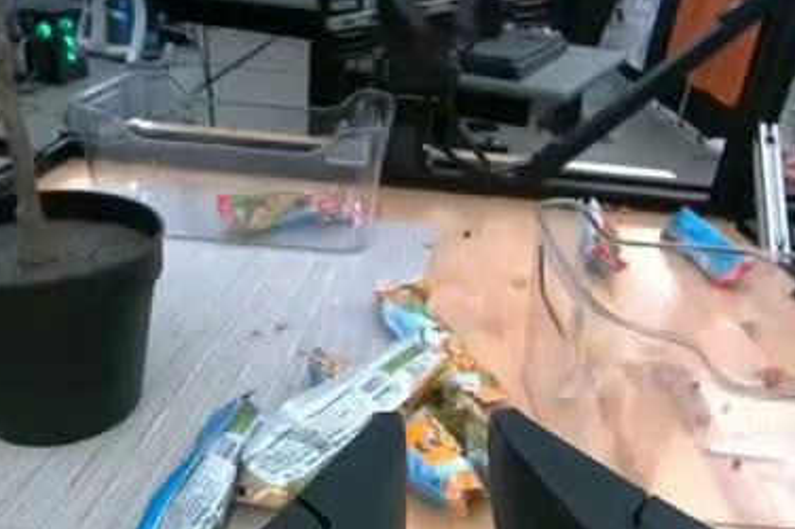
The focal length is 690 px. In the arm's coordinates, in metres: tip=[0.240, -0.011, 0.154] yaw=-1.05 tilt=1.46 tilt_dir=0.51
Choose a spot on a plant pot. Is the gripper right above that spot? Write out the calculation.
Plant pot: at (30, 326)
Spot straight below the gripper: below the image
Offset right in the image: about -0.152 m
Offset up in the image: about 0.170 m
Image right, in the arm's axes = (cos(yaw), sin(yaw)) = (cos(-1.05), sin(-1.05)) = (0.498, -0.867)
Image up, in the arm's axes = (-sin(yaw), cos(yaw)) = (0.867, 0.498)
Move = offset right * image right + offset up * image up = -0.152 * (0.498, -0.867) + 0.170 * (0.867, 0.498) = (0.072, 0.216) m
New position = tip + move = (0.240, -0.011) + (0.072, 0.216) = (0.312, 0.205) m
Distance to move = sqrt(0.072^2 + 0.216^2) = 0.228 m
Lined up (within 0.02 m)? 0.228 >= 0.02, so no
